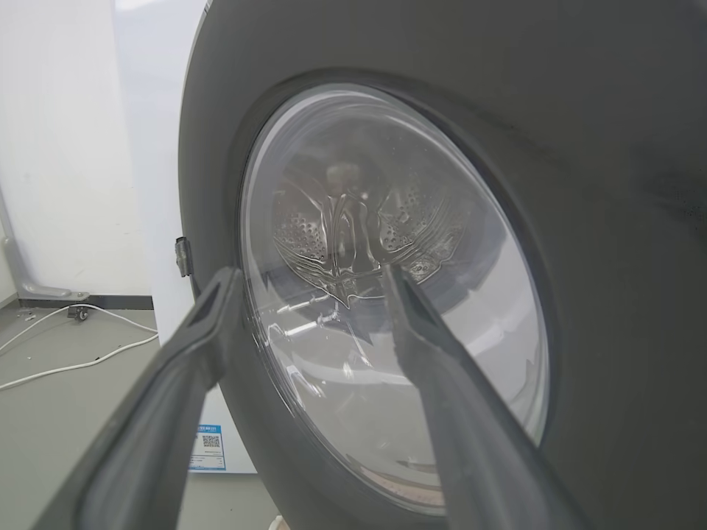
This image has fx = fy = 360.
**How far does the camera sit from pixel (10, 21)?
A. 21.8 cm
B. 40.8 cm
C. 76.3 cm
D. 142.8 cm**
C.

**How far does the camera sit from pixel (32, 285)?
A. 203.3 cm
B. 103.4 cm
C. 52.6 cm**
B.

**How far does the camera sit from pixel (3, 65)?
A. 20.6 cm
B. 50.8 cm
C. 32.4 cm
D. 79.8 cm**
D.

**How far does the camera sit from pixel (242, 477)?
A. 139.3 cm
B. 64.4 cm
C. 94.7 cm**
B.

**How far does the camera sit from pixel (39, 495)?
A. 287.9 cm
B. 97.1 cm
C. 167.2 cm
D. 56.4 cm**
D.

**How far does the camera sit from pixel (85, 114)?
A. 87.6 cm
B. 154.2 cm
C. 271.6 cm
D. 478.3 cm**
A.

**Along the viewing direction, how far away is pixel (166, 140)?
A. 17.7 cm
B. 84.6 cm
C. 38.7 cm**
C.

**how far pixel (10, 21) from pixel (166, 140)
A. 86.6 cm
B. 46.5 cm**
A.

